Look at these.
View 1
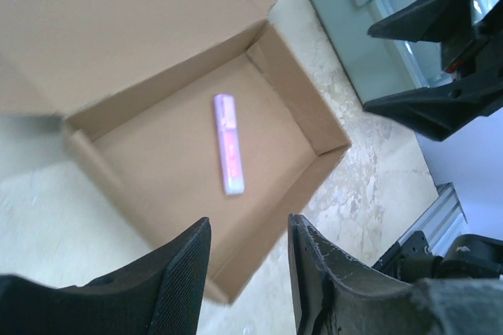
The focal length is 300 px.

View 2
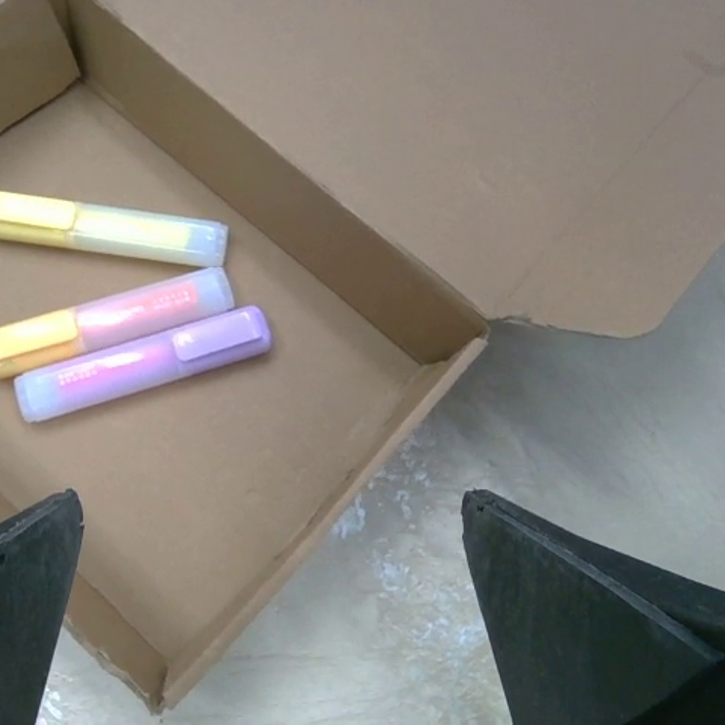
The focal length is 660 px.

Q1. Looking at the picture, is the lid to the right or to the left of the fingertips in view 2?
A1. right

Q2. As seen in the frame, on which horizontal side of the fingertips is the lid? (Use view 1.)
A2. left

